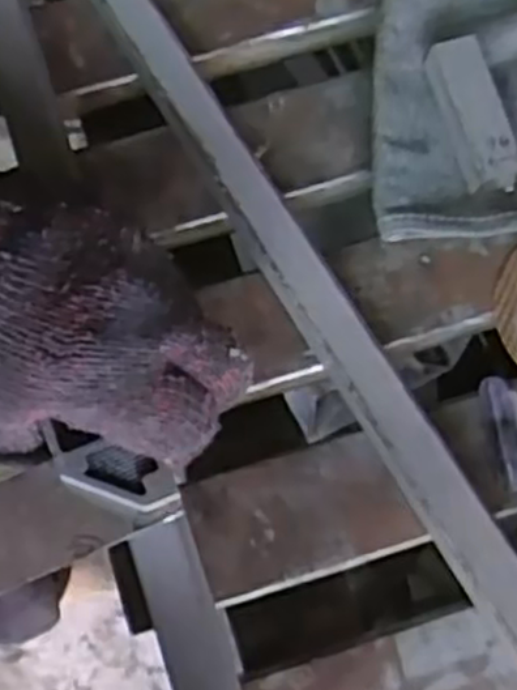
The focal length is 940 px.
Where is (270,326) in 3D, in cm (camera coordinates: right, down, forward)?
(0.5, -0.8, 39.3)

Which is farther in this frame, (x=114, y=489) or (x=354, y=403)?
(x=354, y=403)

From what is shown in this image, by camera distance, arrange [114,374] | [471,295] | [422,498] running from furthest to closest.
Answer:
[471,295], [422,498], [114,374]

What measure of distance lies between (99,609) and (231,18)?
89.4cm

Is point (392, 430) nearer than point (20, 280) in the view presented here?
No

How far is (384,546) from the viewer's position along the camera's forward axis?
368 millimetres

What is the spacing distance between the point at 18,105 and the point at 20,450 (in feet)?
0.559

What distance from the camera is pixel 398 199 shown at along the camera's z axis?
393 mm

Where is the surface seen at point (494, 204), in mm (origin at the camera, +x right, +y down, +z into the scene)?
(99, -59, 398)

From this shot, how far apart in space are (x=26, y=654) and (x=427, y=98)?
3.159 ft

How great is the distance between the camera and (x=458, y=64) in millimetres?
395

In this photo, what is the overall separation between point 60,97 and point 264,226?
4.62 inches

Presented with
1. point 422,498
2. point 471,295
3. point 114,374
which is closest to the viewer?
point 114,374

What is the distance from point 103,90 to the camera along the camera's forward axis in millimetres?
422

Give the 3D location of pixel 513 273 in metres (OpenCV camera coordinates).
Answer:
(0.106, -0.030, 0.394)

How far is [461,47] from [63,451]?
0.772 ft

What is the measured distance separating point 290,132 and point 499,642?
22.4 centimetres

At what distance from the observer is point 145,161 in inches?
15.97

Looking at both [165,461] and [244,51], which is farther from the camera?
[244,51]

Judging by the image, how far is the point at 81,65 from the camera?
1.381 ft

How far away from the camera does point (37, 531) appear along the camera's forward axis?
303 millimetres

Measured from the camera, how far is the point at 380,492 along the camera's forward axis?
0.372 metres

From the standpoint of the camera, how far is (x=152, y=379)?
0.979 feet
